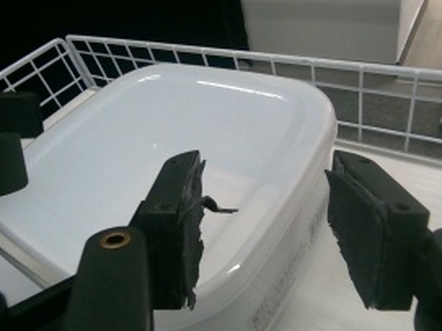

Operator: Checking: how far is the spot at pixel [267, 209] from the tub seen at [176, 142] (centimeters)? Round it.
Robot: 5
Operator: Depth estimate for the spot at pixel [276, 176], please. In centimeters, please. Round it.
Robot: 12
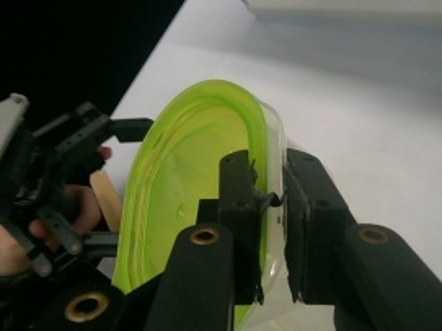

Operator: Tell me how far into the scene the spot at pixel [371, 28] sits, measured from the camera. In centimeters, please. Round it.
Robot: 23
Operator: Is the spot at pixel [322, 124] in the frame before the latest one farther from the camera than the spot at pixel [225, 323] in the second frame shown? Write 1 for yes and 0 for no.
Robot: 1
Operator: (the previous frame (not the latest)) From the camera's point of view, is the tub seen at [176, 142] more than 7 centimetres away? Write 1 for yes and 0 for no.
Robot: 1
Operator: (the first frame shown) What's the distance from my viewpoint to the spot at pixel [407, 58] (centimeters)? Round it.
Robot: 163
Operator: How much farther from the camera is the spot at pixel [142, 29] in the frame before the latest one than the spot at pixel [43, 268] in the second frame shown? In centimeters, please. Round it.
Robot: 114
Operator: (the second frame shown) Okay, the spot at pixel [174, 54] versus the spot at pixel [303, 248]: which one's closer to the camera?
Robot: spot at pixel [303, 248]
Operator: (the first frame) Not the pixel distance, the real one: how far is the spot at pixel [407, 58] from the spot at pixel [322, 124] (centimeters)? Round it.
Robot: 180
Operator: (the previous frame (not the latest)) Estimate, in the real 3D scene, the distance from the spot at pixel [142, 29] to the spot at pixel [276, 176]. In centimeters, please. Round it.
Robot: 142
